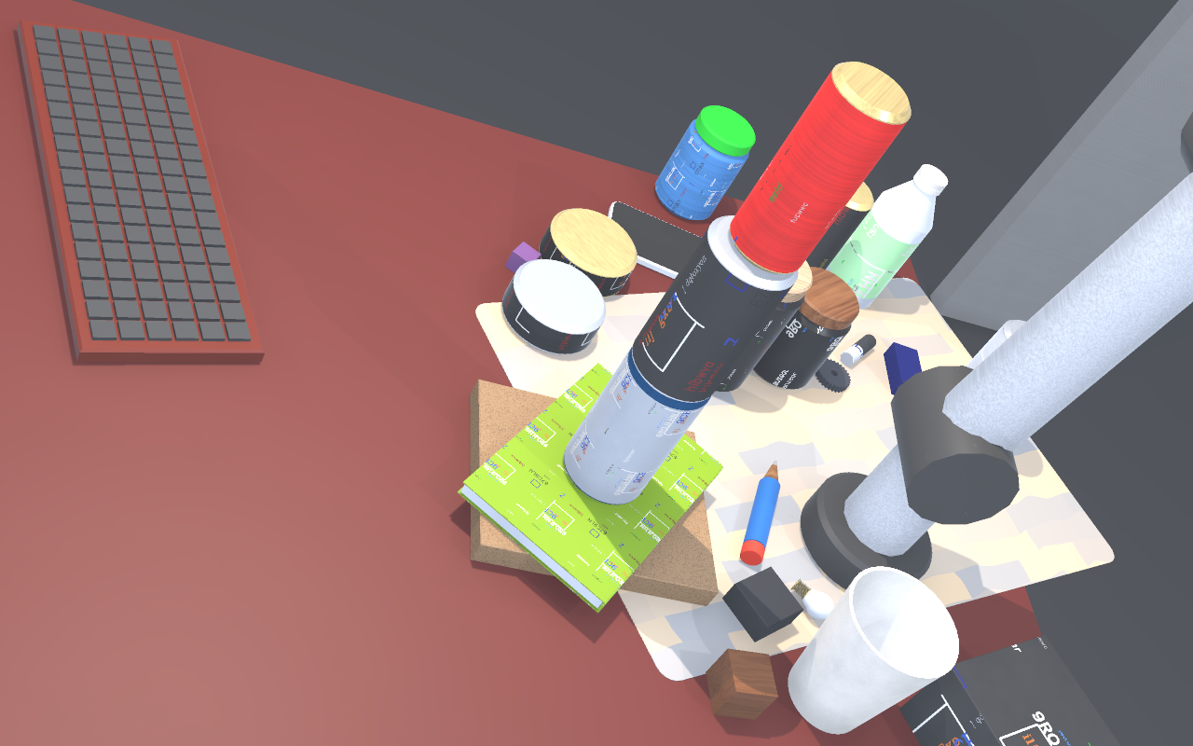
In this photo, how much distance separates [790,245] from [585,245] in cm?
39.0

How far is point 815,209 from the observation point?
82.8 centimetres

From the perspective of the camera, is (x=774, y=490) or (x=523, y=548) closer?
(x=523, y=548)

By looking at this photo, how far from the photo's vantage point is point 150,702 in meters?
0.811

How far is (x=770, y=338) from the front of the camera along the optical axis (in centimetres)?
116.8

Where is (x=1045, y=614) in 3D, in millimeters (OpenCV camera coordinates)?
(768, 414, 2354)

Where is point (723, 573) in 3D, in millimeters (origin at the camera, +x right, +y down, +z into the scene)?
(99, 157, 1074)

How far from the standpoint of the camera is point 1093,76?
4036mm

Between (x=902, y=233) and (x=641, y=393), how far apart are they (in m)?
0.484

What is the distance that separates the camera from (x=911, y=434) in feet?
3.430

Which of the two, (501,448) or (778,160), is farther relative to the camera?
(501,448)

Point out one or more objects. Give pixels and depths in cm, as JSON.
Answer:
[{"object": "bottle", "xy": [888, 234], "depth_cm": 132.7}, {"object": "can", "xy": [554, 307], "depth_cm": 114.2}]

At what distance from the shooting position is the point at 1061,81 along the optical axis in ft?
12.828

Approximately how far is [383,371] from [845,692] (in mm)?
420

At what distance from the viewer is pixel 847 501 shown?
44.51 inches

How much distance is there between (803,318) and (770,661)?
0.335 m

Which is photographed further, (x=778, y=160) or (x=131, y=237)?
(x=131, y=237)

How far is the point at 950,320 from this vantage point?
2.840m
